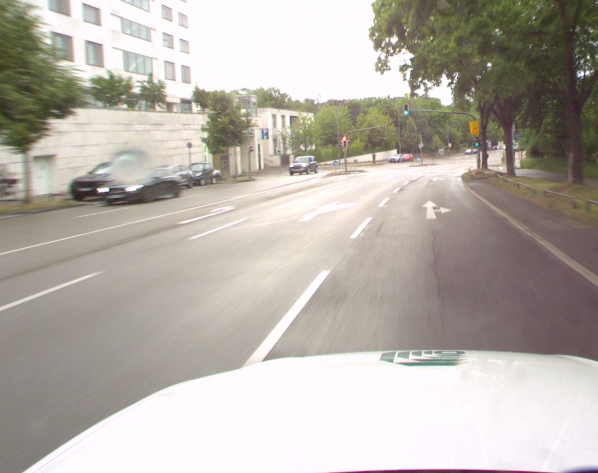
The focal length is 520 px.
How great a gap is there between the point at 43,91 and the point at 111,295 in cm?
1728

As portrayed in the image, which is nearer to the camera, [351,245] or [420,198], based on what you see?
[351,245]

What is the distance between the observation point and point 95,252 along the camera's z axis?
10.4m

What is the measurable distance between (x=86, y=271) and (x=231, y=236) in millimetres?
3190

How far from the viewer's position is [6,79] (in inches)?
823

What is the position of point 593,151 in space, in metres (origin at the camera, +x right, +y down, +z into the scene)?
(17.80, -4.84, 28.22)

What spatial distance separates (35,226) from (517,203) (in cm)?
1400

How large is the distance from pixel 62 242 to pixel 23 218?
891cm

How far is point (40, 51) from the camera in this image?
22084 mm

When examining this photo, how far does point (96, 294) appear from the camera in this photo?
702cm

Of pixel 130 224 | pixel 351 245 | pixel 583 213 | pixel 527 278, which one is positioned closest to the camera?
pixel 527 278

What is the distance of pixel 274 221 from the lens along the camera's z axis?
13556mm

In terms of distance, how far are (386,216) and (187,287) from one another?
24.1 ft

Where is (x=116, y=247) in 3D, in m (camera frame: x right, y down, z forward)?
(-3.20, 0.11, 10.78)

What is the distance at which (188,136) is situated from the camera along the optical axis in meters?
51.4

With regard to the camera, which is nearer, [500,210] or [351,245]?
[351,245]

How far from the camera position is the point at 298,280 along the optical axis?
7.01 metres

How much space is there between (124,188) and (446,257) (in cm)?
1817

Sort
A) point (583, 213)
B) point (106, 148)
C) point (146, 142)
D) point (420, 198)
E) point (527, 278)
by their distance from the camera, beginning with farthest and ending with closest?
1. point (146, 142)
2. point (106, 148)
3. point (420, 198)
4. point (583, 213)
5. point (527, 278)

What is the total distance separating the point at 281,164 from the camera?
63.7 meters

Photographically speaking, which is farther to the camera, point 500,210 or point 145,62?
point 145,62

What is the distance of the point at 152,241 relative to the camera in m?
11.5

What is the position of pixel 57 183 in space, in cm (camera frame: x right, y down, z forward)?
(-1371, -339, 3478)
